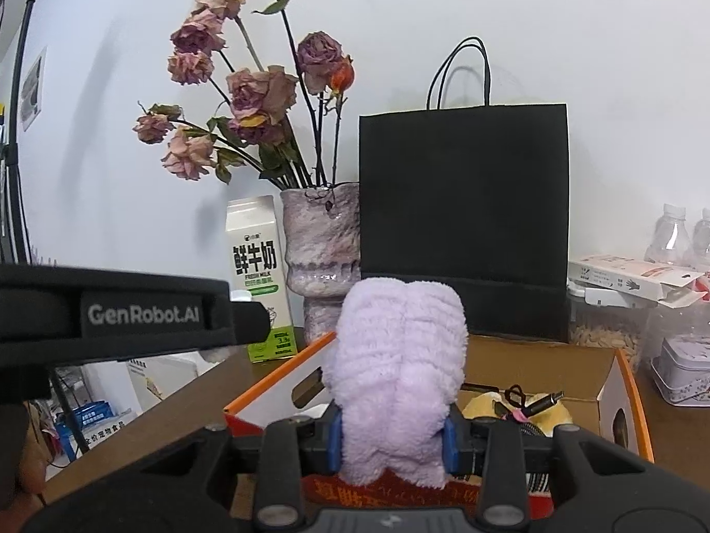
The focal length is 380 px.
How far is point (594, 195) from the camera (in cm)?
44.5
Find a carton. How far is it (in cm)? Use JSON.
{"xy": [668, 285], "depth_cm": 31.1}
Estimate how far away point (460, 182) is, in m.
0.40
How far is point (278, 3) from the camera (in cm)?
26.5
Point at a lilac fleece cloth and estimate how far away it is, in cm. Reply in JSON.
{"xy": [392, 373], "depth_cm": 12.1}
